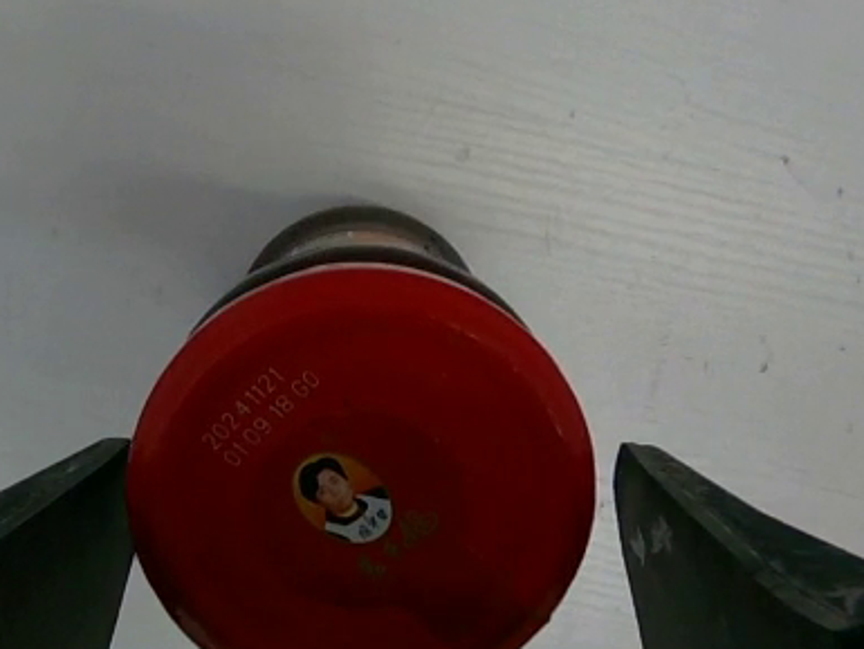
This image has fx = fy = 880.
What's the fingertip-to-target distance if the target is the red-lidded jar at (362, 456), in cm? Roughly is fine.
2 centimeters
